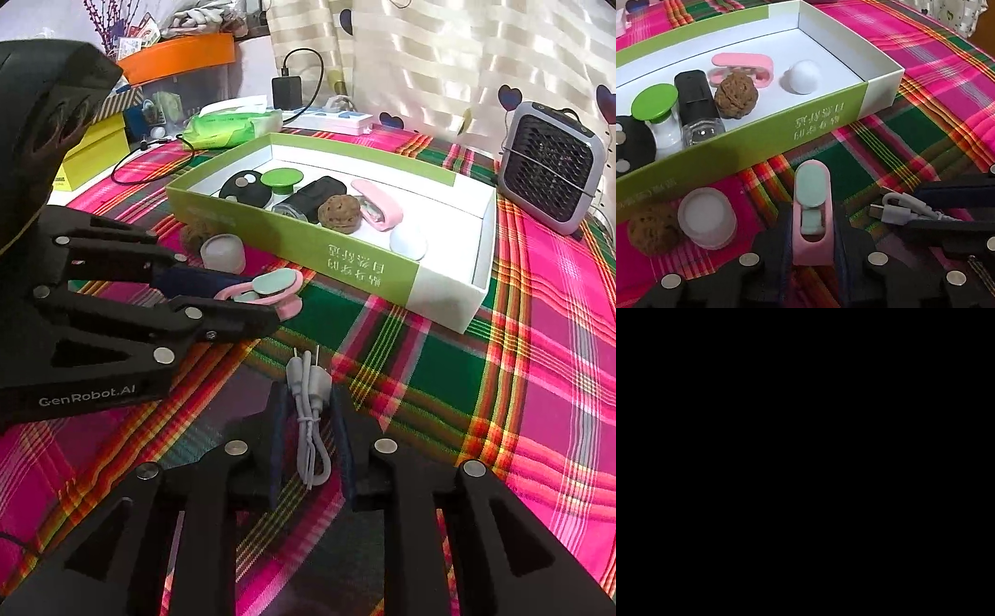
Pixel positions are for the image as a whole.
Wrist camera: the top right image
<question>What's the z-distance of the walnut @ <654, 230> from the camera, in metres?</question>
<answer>0.099 metres.</answer>
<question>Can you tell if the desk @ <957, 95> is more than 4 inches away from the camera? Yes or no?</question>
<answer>Yes.</answer>
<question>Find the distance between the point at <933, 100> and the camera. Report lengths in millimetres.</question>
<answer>197 millimetres.</answer>
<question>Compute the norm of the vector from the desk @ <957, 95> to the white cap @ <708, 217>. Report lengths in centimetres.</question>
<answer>22.7 centimetres.</answer>
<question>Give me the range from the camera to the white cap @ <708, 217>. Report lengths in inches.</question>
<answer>4.3 inches.</answer>
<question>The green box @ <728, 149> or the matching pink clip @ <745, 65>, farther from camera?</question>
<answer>The matching pink clip.</answer>
